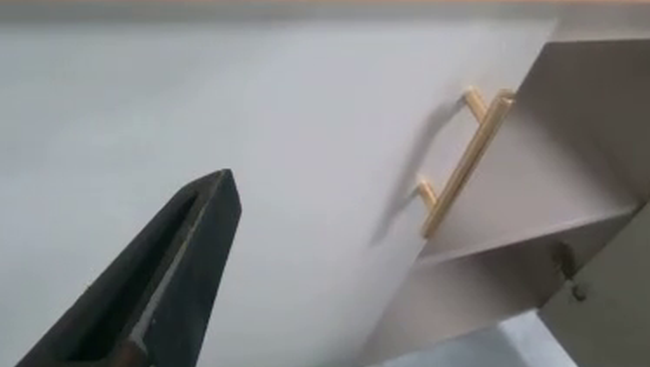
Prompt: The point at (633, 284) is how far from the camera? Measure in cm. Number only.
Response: 70.2

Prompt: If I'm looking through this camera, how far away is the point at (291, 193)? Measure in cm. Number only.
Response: 37.8

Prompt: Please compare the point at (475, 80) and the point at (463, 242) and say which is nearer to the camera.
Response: point at (475, 80)

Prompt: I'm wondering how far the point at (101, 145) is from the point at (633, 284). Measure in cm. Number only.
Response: 68.0

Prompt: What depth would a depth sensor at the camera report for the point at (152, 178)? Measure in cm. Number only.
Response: 32.1

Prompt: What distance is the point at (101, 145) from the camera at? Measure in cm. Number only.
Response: 28.7

